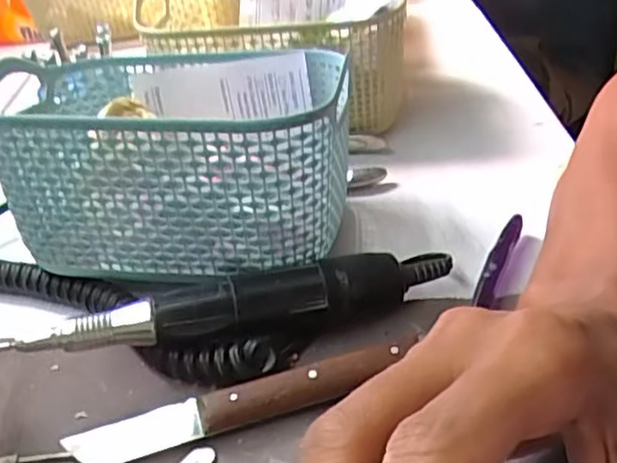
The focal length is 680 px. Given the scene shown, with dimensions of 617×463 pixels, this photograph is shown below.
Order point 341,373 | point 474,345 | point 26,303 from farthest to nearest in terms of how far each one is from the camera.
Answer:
point 26,303, point 341,373, point 474,345

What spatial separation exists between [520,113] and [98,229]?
28.3 cm

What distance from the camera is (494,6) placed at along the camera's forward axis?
1.008 m

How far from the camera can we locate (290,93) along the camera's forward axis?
369mm

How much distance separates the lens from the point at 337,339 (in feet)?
0.977

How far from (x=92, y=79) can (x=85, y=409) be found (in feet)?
0.625

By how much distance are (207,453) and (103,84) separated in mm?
226

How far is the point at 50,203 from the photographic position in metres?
0.306

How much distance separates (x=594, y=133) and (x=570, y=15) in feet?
2.799

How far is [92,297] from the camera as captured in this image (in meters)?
0.329

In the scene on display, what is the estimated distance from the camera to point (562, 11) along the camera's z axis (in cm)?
107.3

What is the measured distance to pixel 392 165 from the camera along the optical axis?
41.1 centimetres

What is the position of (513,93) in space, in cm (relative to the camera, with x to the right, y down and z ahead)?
(14.4, -9.7, 47.4)

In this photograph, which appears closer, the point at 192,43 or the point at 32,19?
the point at 192,43

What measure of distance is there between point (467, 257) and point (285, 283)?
107mm

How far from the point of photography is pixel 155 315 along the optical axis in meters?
0.276

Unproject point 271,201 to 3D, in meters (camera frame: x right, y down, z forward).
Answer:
(-0.015, -0.013, 0.285)

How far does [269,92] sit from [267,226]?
10.7cm

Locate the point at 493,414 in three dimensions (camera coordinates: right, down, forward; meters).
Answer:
(0.038, 0.037, 0.137)

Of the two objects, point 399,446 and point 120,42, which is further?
point 120,42

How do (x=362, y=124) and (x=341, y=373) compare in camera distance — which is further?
(x=362, y=124)

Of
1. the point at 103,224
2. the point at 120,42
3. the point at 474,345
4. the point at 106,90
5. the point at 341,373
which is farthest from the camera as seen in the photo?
the point at 120,42

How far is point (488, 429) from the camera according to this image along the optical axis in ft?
0.443
